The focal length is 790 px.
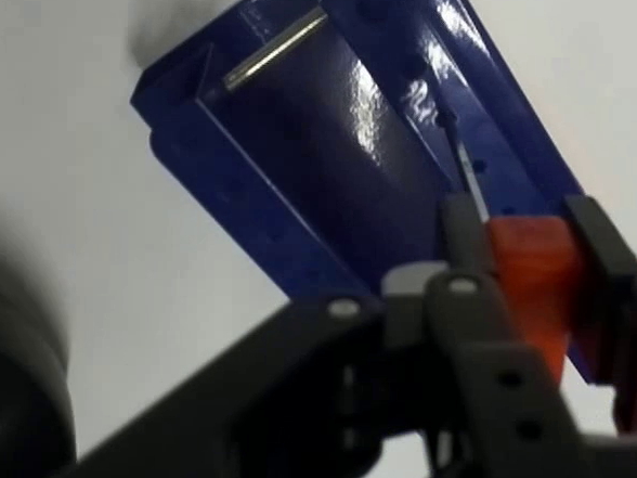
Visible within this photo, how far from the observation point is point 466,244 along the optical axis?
150mm

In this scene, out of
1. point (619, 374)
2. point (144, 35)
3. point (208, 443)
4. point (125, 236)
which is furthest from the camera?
point (125, 236)

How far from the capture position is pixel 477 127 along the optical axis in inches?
11.08

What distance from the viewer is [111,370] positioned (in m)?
0.403

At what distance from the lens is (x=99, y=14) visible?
325mm

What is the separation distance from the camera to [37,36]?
0.329 meters

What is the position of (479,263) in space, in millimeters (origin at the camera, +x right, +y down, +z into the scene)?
(29, 5, 142)

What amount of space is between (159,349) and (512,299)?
10.97 inches

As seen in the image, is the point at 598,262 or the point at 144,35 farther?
the point at 144,35

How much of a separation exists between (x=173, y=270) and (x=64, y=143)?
74 mm

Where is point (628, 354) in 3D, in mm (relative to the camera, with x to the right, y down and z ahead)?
(54, 20, 135)

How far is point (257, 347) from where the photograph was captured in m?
0.114

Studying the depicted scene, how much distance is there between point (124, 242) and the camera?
371 millimetres

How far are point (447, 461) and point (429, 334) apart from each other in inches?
0.94

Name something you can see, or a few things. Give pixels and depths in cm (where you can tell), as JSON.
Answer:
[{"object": "screwdriver", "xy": [540, 284], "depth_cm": 14.6}, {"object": "blue block", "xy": [319, 143]}]

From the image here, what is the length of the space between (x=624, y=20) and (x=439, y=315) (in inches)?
10.13

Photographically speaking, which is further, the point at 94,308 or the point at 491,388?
the point at 94,308

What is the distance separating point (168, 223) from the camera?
0.366 metres
